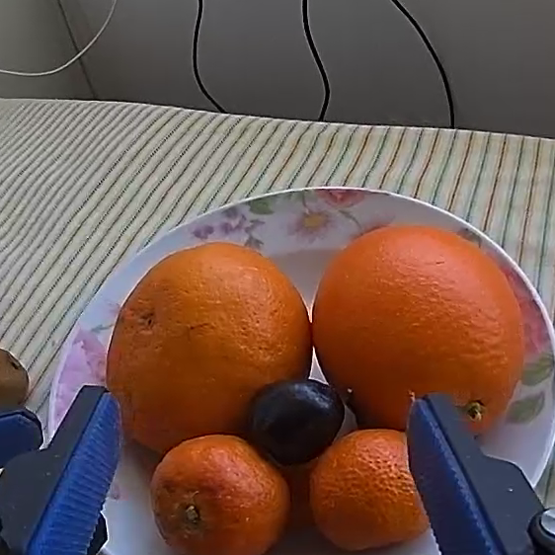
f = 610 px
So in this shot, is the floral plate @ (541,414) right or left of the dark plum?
right
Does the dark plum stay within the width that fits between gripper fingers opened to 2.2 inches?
yes
